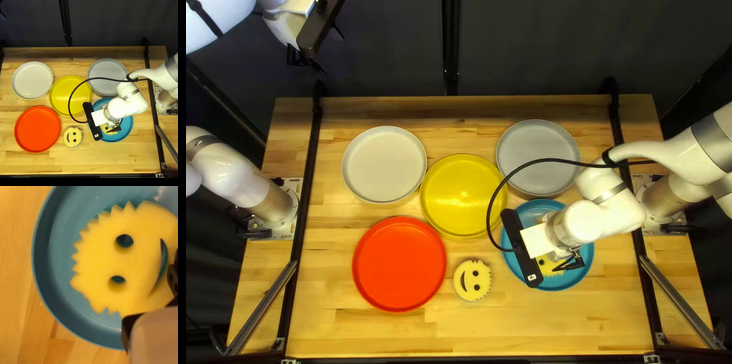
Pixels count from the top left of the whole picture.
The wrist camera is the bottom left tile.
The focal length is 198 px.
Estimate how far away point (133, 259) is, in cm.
16.3
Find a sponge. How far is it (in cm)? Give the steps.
Pixel: (99, 256)
Opposite edges: (108, 312), (148, 201)
Size in pixels = sqrt((148 - 108)^2 + (312 - 201)^2) = 118 px
True size: about 10.0 cm
Depth = focal length * true size / size in pixels = 198 * 10.0 / 118 = 16.8 cm
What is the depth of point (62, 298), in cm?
22.6
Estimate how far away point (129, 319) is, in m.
0.102
